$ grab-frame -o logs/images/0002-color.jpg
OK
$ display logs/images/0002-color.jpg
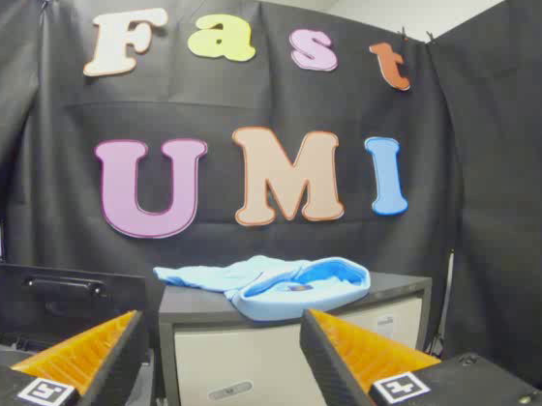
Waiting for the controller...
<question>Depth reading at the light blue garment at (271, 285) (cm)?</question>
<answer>About 37.8 cm</answer>
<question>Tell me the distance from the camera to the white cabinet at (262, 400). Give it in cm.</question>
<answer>About 31.5 cm</answer>
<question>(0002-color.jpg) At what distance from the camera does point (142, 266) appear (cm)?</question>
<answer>About 72.8 cm</answer>
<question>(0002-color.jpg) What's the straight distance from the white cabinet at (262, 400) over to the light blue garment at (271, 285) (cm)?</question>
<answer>About 17.3 cm</answer>
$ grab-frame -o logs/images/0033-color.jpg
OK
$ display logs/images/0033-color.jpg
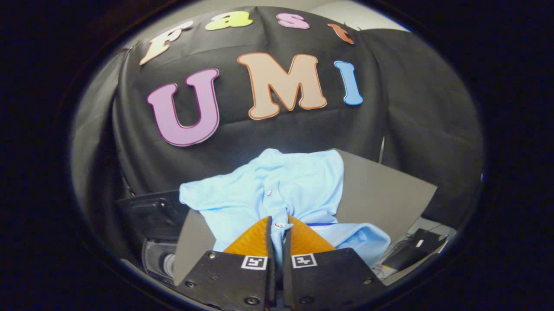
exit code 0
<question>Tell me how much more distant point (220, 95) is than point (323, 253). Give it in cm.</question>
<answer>About 31.6 cm</answer>
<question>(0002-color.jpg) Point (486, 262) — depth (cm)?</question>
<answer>About 96.1 cm</answer>
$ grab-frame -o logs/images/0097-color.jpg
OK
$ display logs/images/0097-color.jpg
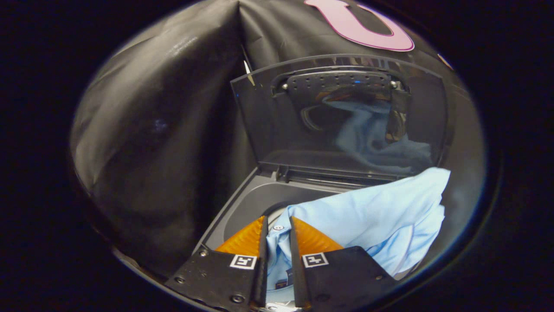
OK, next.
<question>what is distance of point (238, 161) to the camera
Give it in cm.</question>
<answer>About 47.0 cm</answer>
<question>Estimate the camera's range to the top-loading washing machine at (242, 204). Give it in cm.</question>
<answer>About 29.7 cm</answer>
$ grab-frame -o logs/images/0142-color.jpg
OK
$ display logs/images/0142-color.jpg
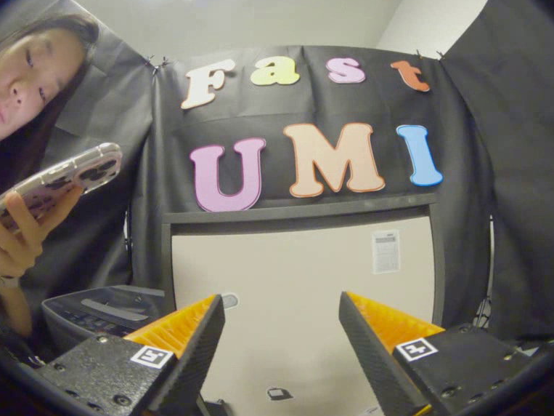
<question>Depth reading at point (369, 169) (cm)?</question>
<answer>About 70.5 cm</answer>
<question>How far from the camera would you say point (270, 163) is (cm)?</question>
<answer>About 73.1 cm</answer>
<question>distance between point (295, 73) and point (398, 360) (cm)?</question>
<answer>About 101.3 cm</answer>
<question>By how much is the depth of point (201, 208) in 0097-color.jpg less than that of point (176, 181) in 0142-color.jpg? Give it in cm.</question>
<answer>35.0 cm</answer>
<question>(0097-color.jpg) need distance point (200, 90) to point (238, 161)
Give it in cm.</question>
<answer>About 29.3 cm</answer>
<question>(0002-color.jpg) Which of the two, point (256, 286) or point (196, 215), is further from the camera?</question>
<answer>Point (196, 215)</answer>
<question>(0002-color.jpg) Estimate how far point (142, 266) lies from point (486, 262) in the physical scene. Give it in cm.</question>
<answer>About 114.8 cm</answer>
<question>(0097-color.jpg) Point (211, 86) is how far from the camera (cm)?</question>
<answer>About 31.4 cm</answer>
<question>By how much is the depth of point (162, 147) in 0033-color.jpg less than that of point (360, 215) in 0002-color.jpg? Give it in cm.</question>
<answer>53.8 cm</answer>
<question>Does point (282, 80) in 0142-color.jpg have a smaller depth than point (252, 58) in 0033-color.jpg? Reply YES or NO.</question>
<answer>NO</answer>
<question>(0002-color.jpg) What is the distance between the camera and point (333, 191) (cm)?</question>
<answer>About 88.8 cm</answer>
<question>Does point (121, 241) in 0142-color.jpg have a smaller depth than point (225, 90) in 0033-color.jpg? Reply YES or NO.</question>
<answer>NO</answer>
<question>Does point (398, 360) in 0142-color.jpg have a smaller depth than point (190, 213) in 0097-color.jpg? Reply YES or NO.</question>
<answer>YES</answer>
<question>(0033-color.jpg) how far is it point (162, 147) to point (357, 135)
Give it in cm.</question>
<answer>About 86.7 cm</answer>
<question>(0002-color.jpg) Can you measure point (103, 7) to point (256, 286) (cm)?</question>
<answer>About 108.9 cm</answer>
